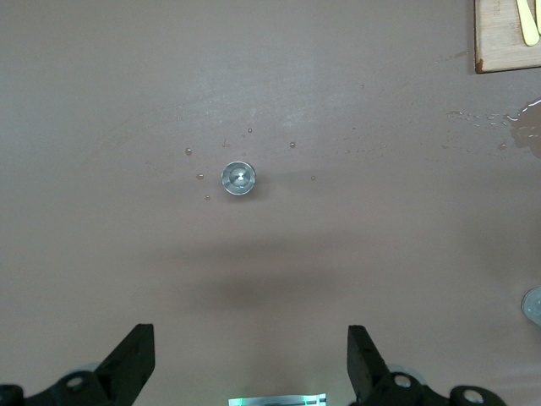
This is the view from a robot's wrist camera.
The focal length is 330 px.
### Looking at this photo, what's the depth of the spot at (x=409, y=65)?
55.8 cm

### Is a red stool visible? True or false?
False

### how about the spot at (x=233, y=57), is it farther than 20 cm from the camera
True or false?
True

